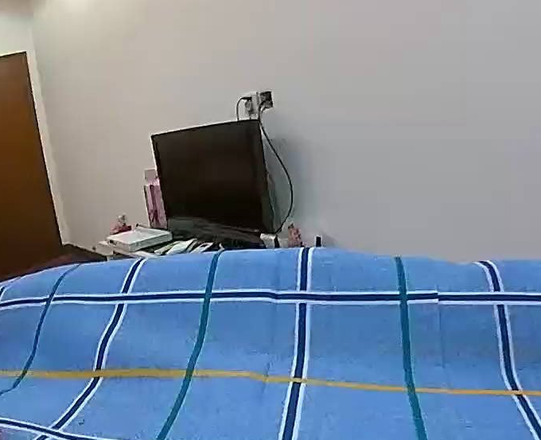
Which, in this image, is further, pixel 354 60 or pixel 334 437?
pixel 354 60

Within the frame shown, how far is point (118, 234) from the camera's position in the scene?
250.4 centimetres

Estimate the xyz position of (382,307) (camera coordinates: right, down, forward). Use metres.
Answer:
(0.085, 0.063, 0.360)

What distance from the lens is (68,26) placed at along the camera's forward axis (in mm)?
3348

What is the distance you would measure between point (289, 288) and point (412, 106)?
1.231 metres

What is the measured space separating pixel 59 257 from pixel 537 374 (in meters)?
4.626

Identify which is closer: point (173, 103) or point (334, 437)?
point (334, 437)

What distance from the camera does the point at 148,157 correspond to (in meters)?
2.777

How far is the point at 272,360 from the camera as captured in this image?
34.7cm

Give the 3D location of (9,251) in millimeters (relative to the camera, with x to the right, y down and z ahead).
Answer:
(-2375, 182, 4068)

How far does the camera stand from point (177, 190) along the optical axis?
91.27 inches

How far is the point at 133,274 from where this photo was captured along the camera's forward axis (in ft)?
1.414

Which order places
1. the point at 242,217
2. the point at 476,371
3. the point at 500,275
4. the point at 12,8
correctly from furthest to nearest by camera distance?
the point at 12,8 > the point at 242,217 > the point at 500,275 > the point at 476,371

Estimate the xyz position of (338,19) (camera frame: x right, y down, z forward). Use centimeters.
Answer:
(24.6, -71.0, 159.4)

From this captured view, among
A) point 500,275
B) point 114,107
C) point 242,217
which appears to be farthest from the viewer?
point 114,107

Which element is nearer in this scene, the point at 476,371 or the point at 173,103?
the point at 476,371

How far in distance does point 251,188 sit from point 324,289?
1549mm

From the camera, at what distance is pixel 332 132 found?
173.4 centimetres

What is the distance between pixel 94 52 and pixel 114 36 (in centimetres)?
34.0

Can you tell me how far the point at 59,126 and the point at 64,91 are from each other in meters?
0.396

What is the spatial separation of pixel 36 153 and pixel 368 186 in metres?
3.598

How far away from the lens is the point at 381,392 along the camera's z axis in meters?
0.300

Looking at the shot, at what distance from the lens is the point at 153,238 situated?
7.648ft
